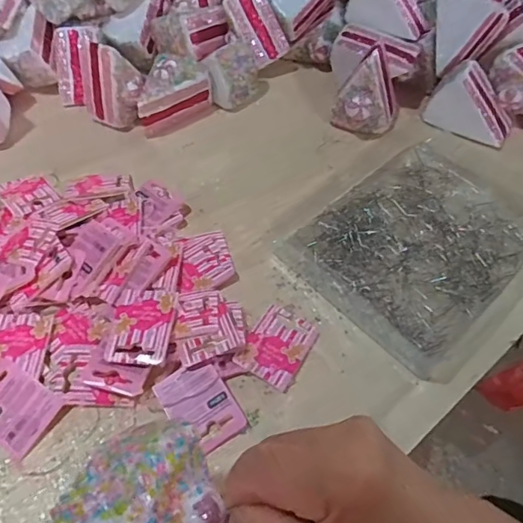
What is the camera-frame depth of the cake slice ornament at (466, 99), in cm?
54.2
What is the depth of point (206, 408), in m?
0.366
